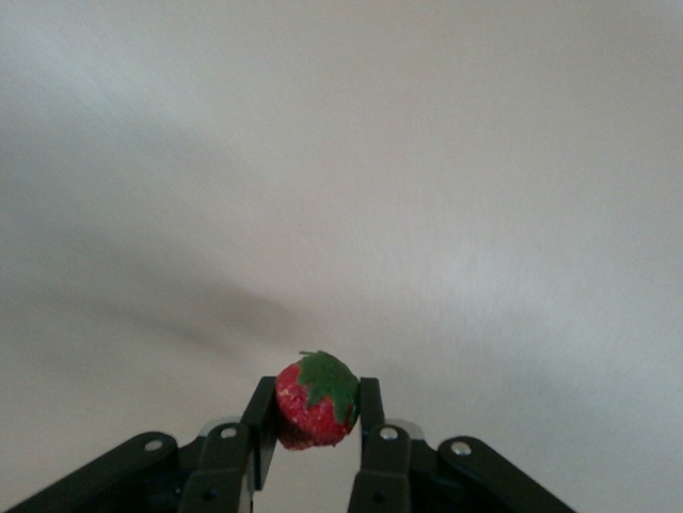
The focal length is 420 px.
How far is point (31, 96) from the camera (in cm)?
19.8
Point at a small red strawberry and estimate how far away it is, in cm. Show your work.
Position in the image: (316, 389)
Opposite edges: (314, 353), (321, 445)
Apparent span = sqrt((321 - 314)**2 + (445 - 353)**2) = 92 px
Real span ~ 3.1 cm
Distance = focal length * real span / apparent span = 420 * 3.1 / 92 = 14.2 cm
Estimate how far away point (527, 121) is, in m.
0.223
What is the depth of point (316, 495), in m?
0.233
